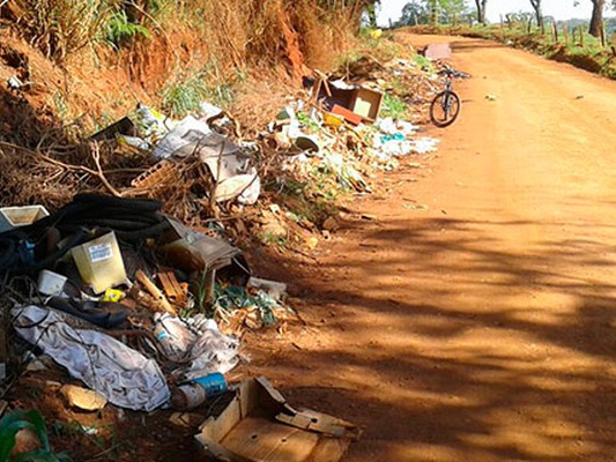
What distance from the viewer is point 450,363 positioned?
4383 mm

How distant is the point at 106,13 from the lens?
848 cm

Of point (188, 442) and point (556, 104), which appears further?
point (556, 104)

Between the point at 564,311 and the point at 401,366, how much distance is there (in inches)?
55.9

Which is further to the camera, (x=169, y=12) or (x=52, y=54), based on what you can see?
(x=169, y=12)

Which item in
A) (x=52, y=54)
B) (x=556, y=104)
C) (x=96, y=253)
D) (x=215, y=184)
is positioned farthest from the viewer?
(x=556, y=104)

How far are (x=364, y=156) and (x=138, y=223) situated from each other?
5.72m

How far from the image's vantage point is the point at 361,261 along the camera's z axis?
642 cm

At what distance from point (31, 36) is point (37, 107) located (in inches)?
48.6

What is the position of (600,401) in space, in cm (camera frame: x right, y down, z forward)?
(160, 93, 385)

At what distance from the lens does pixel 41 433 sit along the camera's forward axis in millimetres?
2815

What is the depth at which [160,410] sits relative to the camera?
3730mm

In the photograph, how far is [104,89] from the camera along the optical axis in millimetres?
8382

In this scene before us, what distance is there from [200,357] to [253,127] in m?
4.79

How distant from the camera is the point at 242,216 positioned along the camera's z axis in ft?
21.3

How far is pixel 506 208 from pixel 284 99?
4.42 m

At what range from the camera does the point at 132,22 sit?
952cm

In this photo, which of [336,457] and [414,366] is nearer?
[336,457]

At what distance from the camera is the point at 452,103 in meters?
13.5

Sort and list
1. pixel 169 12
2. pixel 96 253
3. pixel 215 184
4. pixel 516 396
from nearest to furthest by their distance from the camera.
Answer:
pixel 516 396, pixel 96 253, pixel 215 184, pixel 169 12

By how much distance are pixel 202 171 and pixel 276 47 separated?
23.7 ft

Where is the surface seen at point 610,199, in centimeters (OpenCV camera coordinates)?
(334, -35, 775)

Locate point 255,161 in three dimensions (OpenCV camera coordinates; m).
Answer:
(-0.54, -0.72, 7.31)
